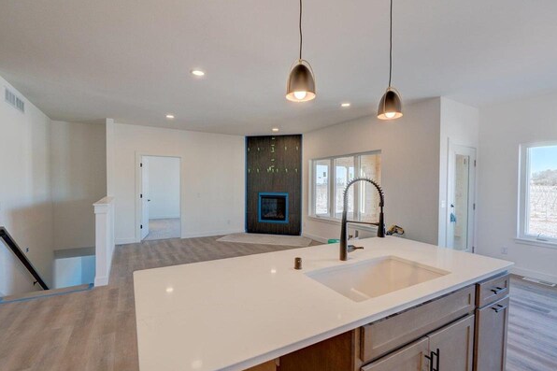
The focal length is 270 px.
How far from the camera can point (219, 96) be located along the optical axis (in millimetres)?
3968

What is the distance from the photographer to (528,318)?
274 cm

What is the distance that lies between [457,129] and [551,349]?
2.96 meters

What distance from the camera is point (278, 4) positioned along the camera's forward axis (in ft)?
6.27

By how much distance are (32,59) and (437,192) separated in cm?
519

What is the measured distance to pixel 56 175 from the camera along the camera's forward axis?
5.62 meters

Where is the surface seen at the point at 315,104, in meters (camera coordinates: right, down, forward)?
(0.60, -1.31, 4.28)

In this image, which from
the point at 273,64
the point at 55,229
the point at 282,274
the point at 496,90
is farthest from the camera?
the point at 55,229

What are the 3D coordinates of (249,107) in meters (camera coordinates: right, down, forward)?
(-0.50, -1.32, 4.54)

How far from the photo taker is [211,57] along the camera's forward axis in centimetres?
273

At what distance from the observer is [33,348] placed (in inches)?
91.1

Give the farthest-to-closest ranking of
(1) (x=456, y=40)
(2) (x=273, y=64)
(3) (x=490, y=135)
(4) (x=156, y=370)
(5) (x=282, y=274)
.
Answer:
(3) (x=490, y=135)
(2) (x=273, y=64)
(1) (x=456, y=40)
(5) (x=282, y=274)
(4) (x=156, y=370)

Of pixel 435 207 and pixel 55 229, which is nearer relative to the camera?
pixel 435 207

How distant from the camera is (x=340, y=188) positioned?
600 cm

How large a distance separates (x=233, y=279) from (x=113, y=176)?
17.0 ft

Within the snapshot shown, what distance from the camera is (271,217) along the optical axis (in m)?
7.18

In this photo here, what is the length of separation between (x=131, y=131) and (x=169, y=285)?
565cm

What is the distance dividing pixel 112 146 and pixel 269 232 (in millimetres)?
4075

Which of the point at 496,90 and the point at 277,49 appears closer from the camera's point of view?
the point at 277,49

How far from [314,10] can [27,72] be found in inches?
135

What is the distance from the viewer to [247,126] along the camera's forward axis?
5996mm

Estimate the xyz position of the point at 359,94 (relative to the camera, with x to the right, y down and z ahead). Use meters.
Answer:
(1.16, -1.29, 3.78)

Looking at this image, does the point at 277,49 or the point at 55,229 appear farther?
the point at 55,229
